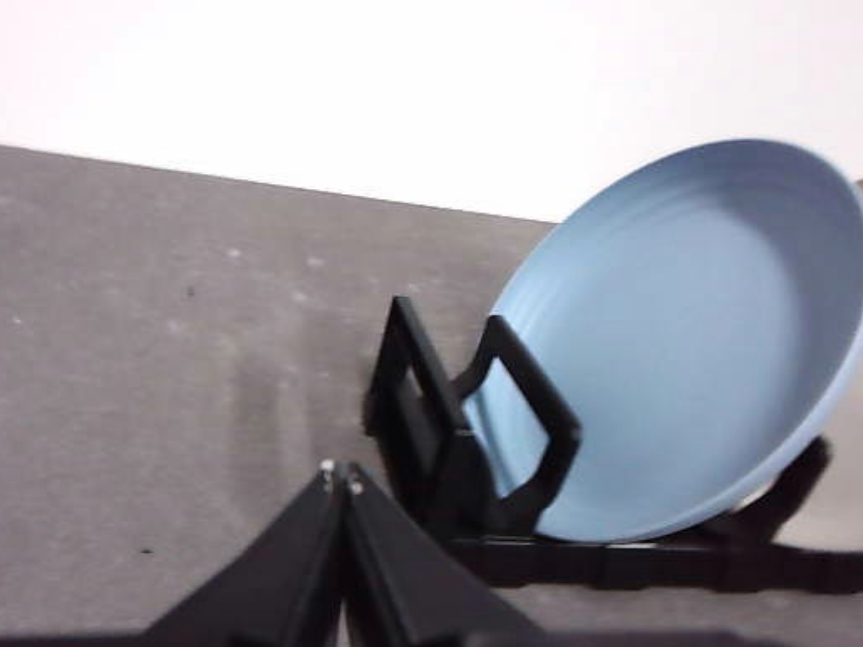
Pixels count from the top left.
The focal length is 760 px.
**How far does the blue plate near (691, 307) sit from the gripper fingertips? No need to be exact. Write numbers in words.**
twenty-eight centimetres

